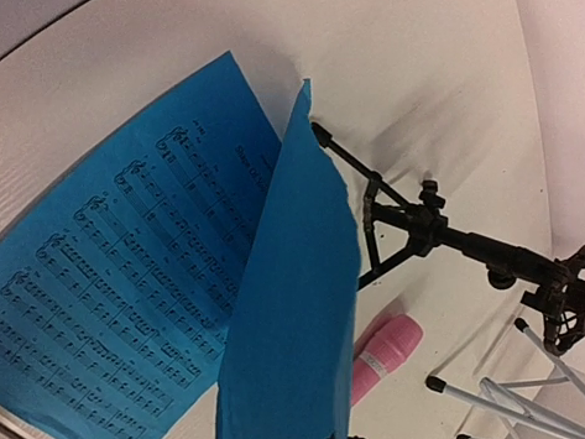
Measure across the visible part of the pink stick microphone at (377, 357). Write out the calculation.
Physical span ≈ 4.0 cm
Edges: (366, 345), (392, 372)
Span in the image = √((392 - 366)² + (372 - 345)²) = 37 px
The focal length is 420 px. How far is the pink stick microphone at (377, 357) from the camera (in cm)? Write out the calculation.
Distance = focal length × physical span / span in the image = 420 × 4.0 / 37 = 45.4 cm
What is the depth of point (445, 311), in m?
0.55
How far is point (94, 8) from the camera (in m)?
0.20
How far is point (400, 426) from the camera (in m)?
0.57
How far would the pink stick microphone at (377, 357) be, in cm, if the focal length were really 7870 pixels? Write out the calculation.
Distance = focal length × physical span / span in the image = 7870 × 4.0 / 37 = 850.8 cm
